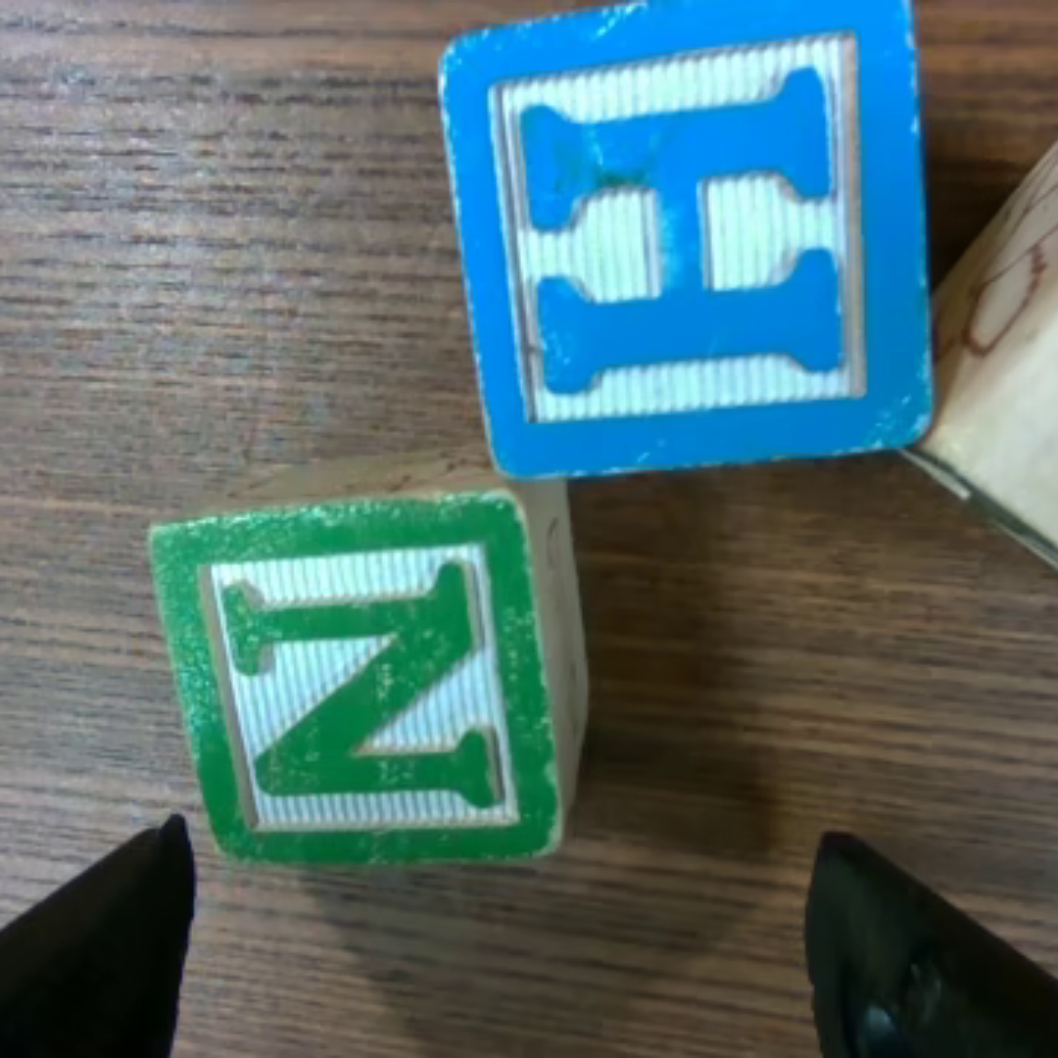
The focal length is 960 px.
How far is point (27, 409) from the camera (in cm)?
10.6
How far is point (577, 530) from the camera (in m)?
0.099
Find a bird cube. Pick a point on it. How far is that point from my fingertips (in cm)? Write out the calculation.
Where the fingertips would meet: pixel (497, 877), depth ≈ 9.5 cm
Bird cube: pixel (689, 133), depth ≈ 6.1 cm
Ahead = object depth − fingertip depth = 6.1 − 9.5 = -3.4 cm
Right of the fingertips ≈ 1.2 cm
Down from the fingertips ≈ -6.0 cm
Total distance = √(ahead² + right² + down²) = √((-3.4)² + 1.2² + (-6.0)²) = 7.0 cm
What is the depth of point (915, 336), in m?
0.062
